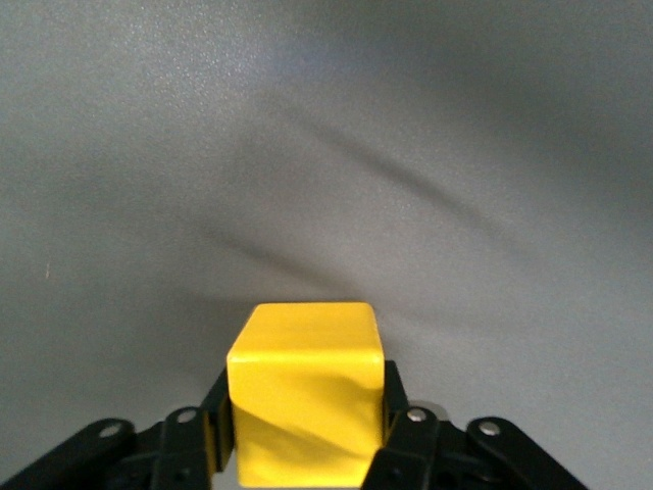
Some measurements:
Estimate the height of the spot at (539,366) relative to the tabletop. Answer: 0.0 centimetres
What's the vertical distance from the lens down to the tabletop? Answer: 16.5 centimetres
